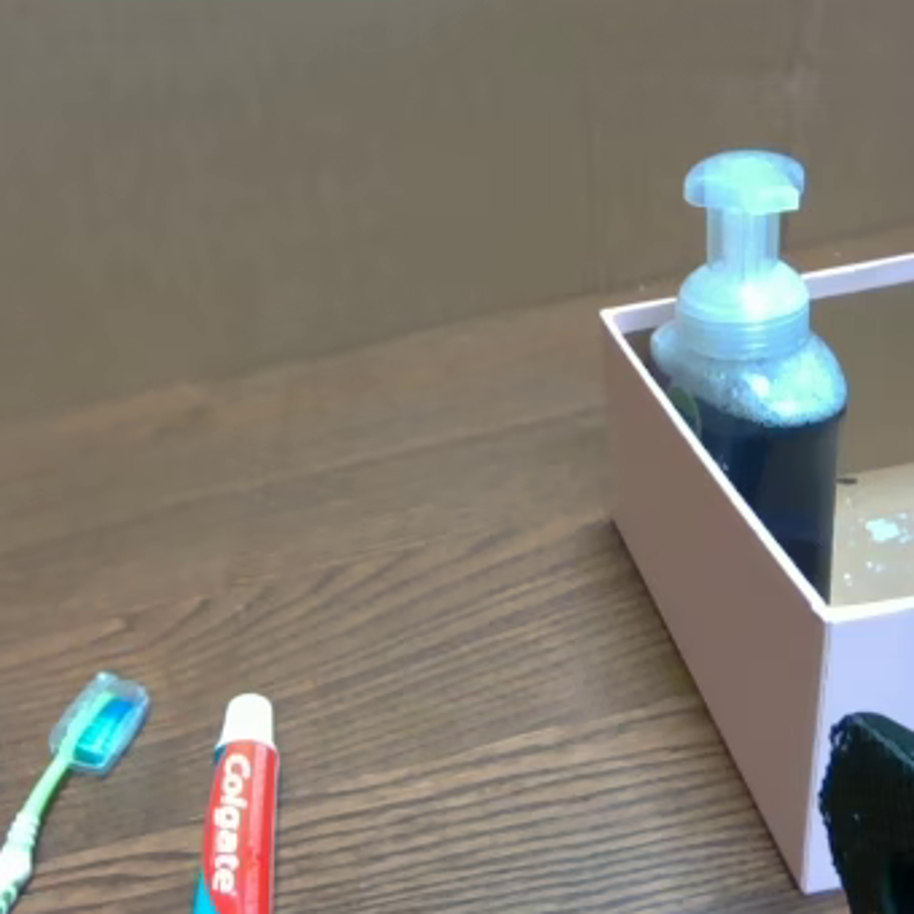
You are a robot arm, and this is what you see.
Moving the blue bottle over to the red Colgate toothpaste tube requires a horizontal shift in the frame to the left.
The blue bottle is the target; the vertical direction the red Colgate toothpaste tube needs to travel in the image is up.
